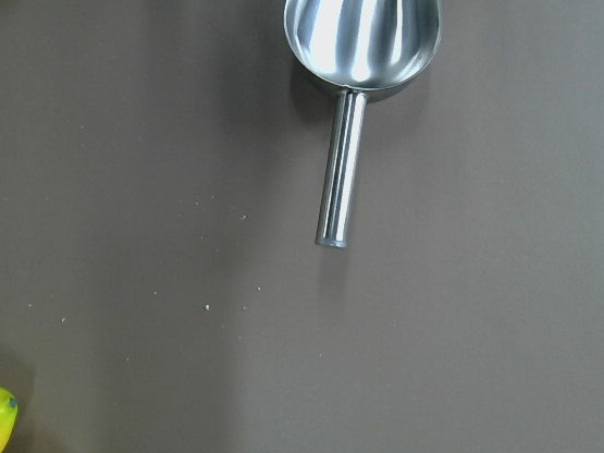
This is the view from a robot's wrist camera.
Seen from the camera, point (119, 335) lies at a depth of 348 mm.
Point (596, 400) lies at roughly 346 mm from the camera.
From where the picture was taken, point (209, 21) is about 352 mm away.
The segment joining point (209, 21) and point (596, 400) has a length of 379 mm.
